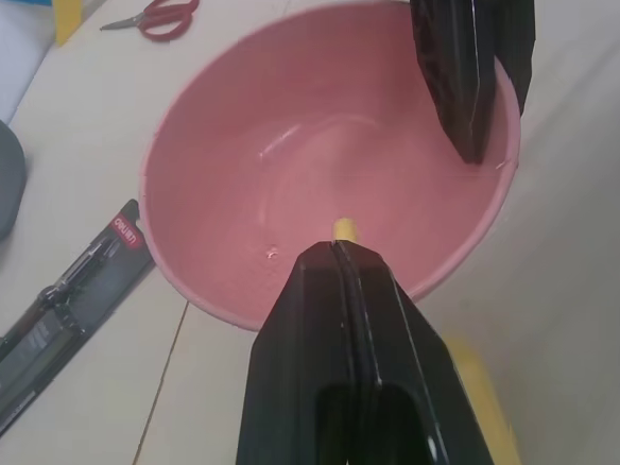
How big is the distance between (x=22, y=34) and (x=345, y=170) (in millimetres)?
552

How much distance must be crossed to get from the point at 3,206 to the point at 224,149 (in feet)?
1.12

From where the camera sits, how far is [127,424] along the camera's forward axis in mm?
277

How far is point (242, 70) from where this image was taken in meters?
0.17

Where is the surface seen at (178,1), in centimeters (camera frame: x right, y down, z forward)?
(-16.1, -28.4, 50.4)

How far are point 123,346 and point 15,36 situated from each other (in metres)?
0.45

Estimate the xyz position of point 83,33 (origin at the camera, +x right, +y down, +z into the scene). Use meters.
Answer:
(-0.297, -0.262, 0.537)

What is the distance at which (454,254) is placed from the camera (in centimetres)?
11.3

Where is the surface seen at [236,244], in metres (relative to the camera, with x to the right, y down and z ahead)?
(-0.030, 0.005, 0.168)

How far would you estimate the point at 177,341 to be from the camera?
29.2 centimetres

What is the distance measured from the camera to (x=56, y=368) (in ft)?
1.02

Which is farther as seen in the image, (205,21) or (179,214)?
(205,21)

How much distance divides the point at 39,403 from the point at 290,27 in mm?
314

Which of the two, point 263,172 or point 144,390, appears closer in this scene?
point 263,172

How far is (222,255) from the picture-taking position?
16.2 cm

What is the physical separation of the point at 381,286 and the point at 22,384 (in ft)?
1.14

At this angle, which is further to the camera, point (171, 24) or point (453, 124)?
point (171, 24)

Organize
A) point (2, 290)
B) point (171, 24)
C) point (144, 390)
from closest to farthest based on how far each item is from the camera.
point (144, 390) → point (2, 290) → point (171, 24)

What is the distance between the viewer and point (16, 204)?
40.9 cm

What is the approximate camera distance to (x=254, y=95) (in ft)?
0.59

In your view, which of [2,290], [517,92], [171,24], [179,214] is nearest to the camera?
[517,92]

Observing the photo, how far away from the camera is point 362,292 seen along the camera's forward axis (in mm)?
68

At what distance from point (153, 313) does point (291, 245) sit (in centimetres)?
18.4
